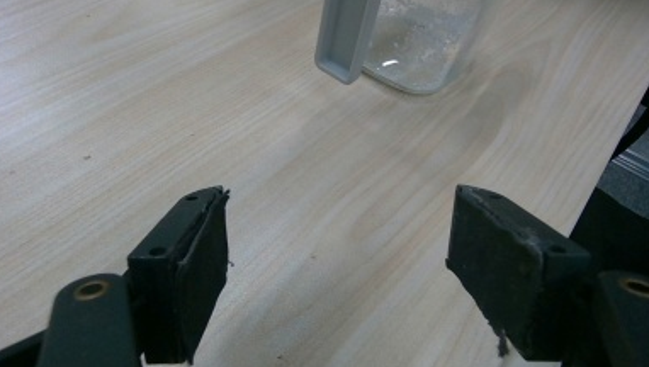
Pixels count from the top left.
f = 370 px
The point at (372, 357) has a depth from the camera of 5in.
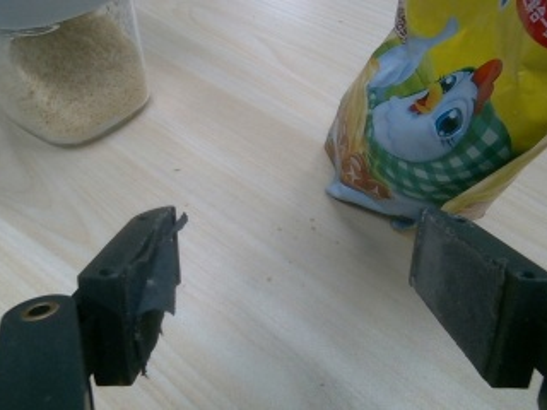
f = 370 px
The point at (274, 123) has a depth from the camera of 9in.
